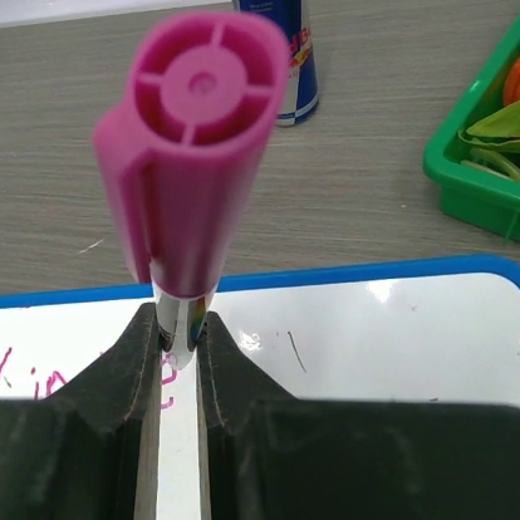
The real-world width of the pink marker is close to 1.7 centimetres.
